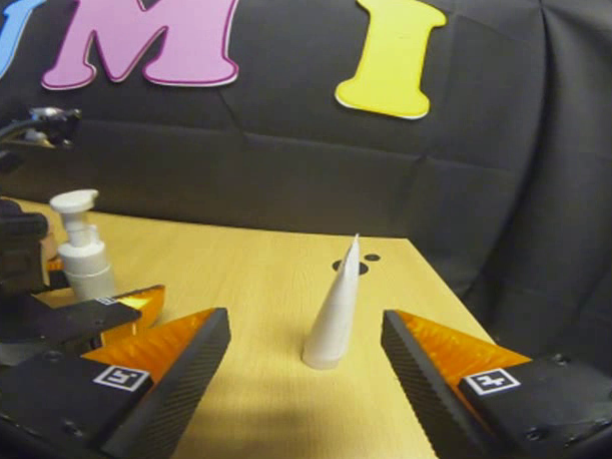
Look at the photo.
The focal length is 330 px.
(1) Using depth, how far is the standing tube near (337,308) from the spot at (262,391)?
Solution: I'd say 107 millimetres.
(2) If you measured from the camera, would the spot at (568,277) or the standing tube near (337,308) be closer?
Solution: The standing tube near (337,308), by the look of it.
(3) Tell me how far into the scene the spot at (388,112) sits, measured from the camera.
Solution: About 467 millimetres.
